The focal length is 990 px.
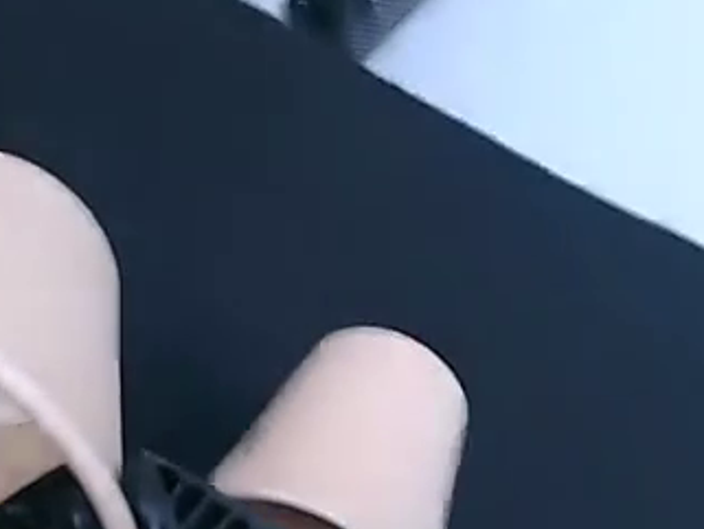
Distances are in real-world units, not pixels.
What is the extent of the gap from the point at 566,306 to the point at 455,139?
0.273 feet

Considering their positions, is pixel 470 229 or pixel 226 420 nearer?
pixel 226 420

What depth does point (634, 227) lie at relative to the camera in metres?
0.476

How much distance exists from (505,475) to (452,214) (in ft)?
0.353

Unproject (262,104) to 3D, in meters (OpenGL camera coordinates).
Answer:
(-0.035, 0.061, -0.388)

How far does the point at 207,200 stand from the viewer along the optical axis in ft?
1.161

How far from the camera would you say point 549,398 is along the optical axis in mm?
402

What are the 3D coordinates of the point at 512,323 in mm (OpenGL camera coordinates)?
(63, -24, -409)

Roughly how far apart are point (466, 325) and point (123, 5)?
17.8cm

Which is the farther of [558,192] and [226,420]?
[558,192]

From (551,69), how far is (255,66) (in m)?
0.548

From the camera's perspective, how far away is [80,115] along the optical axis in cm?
34.1

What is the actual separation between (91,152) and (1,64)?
0.138ft

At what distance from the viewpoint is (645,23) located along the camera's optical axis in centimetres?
83.0

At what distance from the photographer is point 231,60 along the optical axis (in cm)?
38.9

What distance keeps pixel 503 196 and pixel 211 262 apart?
0.480 feet

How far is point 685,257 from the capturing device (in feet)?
1.603

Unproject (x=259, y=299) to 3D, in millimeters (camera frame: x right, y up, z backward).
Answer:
(-32, -12, -346)

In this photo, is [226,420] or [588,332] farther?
[588,332]

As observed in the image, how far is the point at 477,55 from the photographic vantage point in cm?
98.0

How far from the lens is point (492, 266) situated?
416 mm
